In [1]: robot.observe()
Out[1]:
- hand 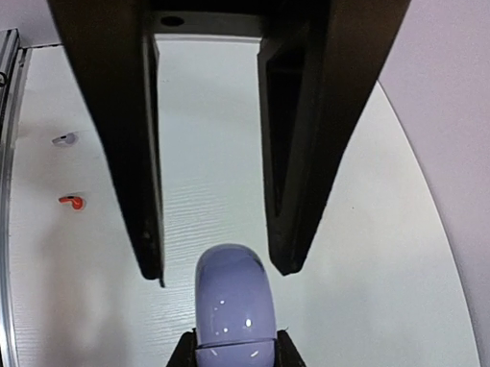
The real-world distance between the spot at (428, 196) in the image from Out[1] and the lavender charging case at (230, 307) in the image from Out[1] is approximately 0.606 m.
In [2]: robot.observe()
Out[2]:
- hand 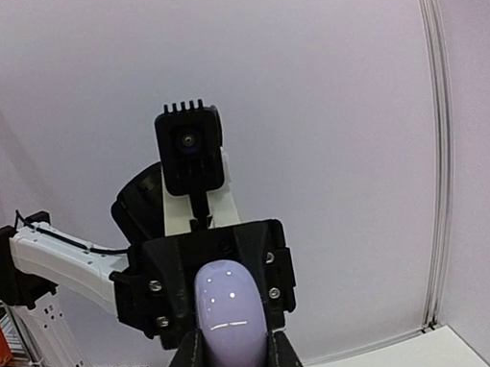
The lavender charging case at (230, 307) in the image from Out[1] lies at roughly 0.075 m from the camera.
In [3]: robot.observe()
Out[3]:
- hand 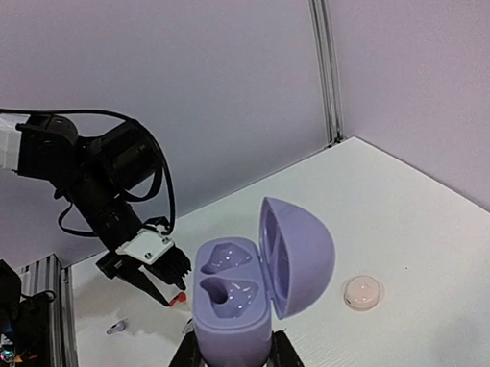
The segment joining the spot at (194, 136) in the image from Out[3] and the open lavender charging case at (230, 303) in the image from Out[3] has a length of 0.603 m.
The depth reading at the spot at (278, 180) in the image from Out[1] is 0.091 m.
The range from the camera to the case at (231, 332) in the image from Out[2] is 0.085 m.
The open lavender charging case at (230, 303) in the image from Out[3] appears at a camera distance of 0.083 m.
